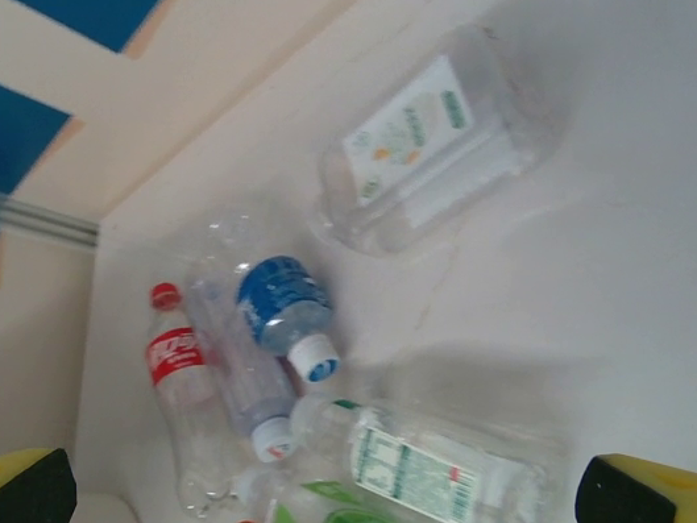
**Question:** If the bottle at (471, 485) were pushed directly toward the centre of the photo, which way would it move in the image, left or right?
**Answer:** Left

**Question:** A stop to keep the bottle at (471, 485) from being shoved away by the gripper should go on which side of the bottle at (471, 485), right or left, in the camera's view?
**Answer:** Right

